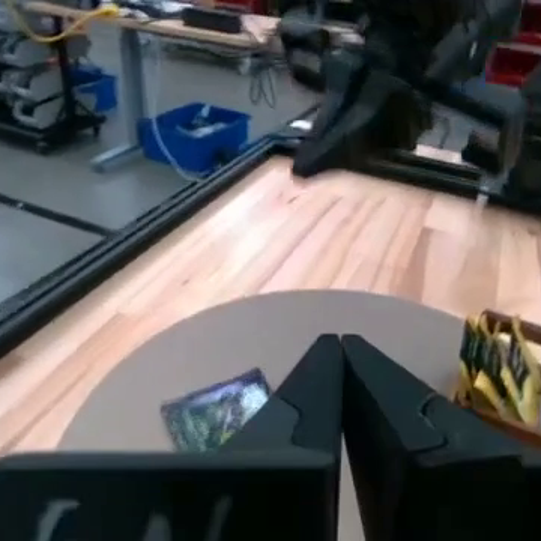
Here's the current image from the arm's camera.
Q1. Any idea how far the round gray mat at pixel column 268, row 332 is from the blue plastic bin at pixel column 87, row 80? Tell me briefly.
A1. Straight line: 3227 mm.

